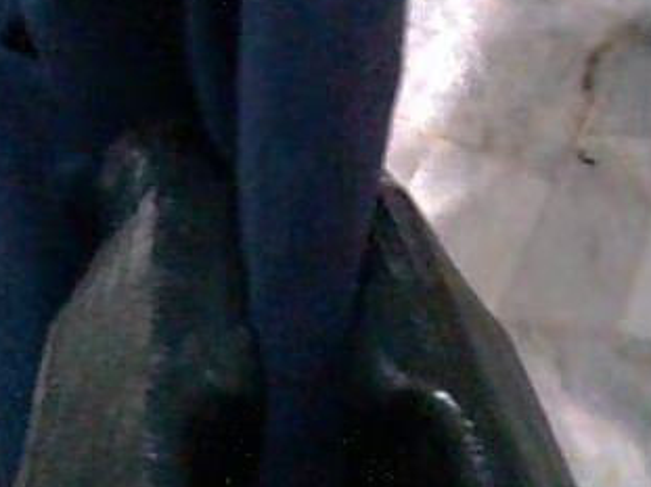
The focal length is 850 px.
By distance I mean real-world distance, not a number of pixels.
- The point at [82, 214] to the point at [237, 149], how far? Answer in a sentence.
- A string stretched from the point at [82, 214] to the point at [237, 149] would measure 3.3 centimeters.
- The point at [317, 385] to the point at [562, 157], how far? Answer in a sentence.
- A string stretched from the point at [317, 385] to the point at [562, 157] would measure 96.8 centimeters.
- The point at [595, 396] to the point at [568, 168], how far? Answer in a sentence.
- A string stretched from the point at [595, 396] to the point at [568, 168] would measure 24.1 centimeters.
